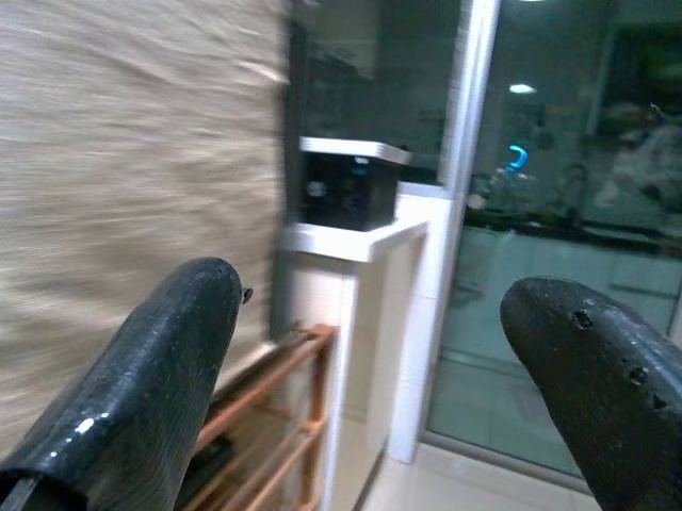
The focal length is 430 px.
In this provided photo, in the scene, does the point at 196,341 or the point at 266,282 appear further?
the point at 266,282

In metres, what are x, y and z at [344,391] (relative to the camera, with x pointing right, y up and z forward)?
(0.014, -0.259, 0.793)

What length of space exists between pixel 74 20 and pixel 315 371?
0.600 meters

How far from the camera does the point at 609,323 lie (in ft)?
0.233

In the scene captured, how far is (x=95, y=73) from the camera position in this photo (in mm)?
295

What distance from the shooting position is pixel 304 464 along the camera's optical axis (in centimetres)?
76.2

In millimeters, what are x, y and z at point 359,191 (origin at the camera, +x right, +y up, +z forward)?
(41, 108, 796)

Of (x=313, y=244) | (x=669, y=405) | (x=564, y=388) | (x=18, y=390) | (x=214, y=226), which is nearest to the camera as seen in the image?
(x=669, y=405)

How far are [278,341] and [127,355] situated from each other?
0.577 m

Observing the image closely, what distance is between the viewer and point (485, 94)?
114.7cm

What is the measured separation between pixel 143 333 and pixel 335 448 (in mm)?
816

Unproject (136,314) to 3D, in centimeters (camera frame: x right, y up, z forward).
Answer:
(-3.3, -1.1, 7.2)

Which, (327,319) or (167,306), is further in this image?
(327,319)

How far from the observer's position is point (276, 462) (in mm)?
692

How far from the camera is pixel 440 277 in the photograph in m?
1.117

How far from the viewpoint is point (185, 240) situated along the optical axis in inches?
15.40

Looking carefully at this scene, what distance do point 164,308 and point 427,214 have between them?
1.064 meters

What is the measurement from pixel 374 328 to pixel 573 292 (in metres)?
0.818

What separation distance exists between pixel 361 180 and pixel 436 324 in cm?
54.0

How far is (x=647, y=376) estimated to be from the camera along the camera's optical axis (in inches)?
2.46

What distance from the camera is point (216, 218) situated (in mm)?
427

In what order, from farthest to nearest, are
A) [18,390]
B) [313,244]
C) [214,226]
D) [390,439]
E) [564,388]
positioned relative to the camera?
[390,439] > [313,244] > [214,226] > [18,390] > [564,388]

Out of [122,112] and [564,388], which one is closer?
[564,388]
